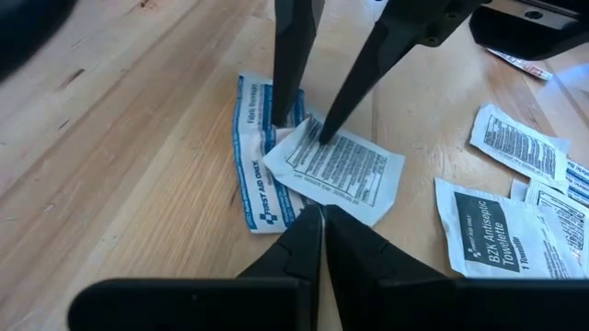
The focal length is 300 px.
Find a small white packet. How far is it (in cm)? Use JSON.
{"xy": [513, 143], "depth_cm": 18.0}
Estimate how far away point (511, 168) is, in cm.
16.5
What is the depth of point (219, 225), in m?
0.106
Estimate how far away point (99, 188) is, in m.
0.103
